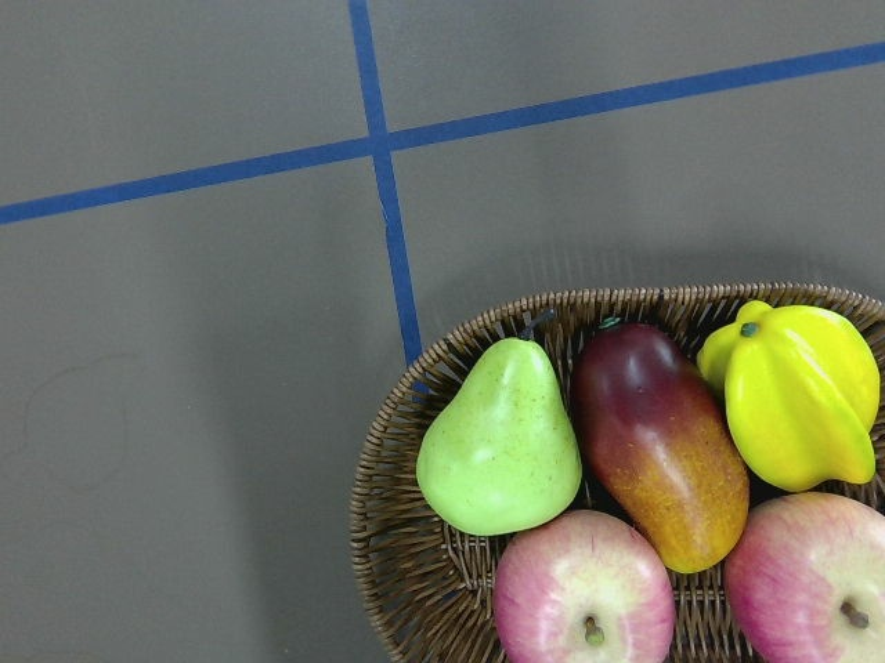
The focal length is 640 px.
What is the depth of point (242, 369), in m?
0.36
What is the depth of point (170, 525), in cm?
36.5
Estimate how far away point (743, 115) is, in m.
0.33
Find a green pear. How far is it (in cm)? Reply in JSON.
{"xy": [502, 441], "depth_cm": 28.0}
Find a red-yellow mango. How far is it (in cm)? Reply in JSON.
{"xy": [661, 444], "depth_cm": 27.7}
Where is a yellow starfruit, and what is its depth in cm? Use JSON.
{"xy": [795, 394], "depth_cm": 25.8}
